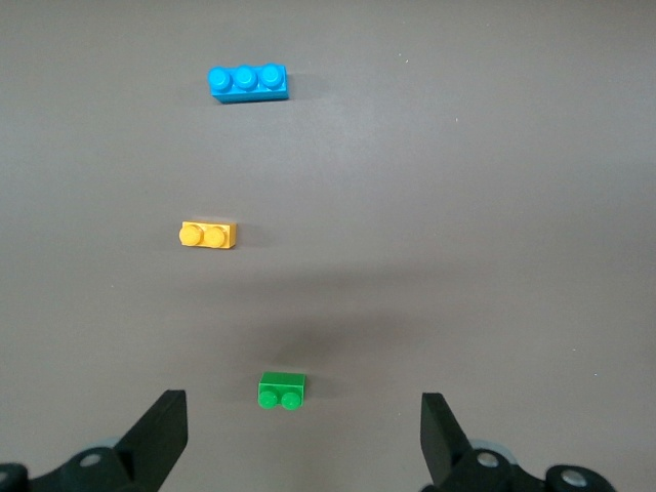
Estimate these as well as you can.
- depth at point (446, 132): 21.2 inches.
- real distance point (446, 132) to point (33, 172): 22.3 inches.
- Euclidean distance point (139, 147) to point (402, 276): 15.9 inches.
- lens-to-point (402, 276) distance: 22.3 inches.
- point (33, 172) depth value: 21.3 inches.
